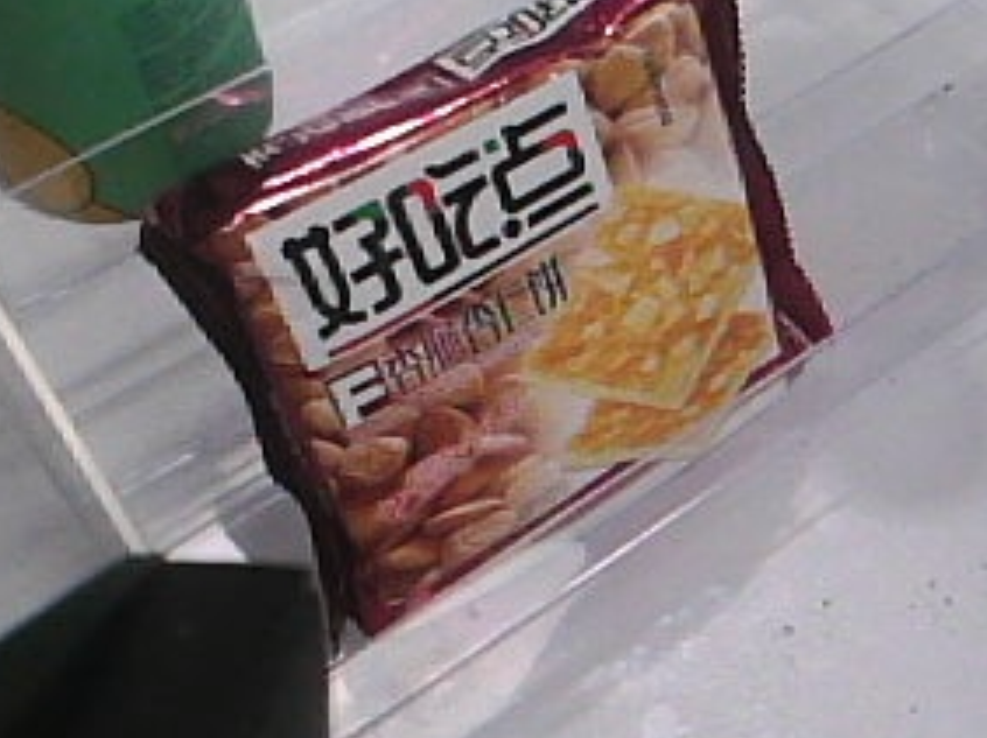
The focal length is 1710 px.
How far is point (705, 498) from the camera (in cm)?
45.2
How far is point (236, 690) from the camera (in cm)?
9.8
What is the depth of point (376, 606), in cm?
39.9
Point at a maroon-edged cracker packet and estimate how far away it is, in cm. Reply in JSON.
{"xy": [495, 288], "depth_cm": 38.1}
